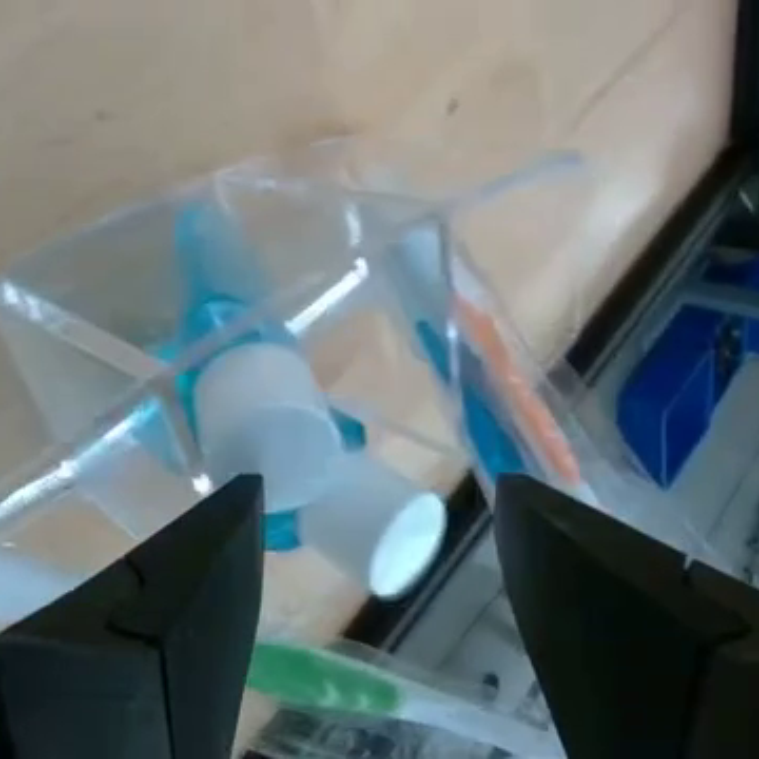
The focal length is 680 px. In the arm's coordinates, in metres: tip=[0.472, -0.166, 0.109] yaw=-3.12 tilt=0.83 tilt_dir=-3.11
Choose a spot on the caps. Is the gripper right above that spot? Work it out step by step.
Caps: at (266, 431)
Going straight down, the gripper lands at: (322, 473)
Gap right in the image ≈ -0.007 m
Gap up in the image ≈ 0.008 m
Image right, in the arm's axes = (cos(yaw), sin(yaw)) = (cos(-3.12), sin(-3.12)) = (-1.000, -0.022)
Image up, in the arm's axes = (-sin(yaw), cos(yaw)) = (0.022, -1.000)
Move = gap right · image right + gap up · image up = -0.007 · (-1.000, -0.022) + 0.008 · (0.022, -1.000) = (0.007, -0.008) m
Target = tip + move = (0.472, -0.166) + (0.007, -0.008) = (0.479, -0.174) m
Length of the move = √(0.007² + (-0.008)²) = 0.011 m
Lined up (within 0.02 m)? 0.011 < 0.02, so yes
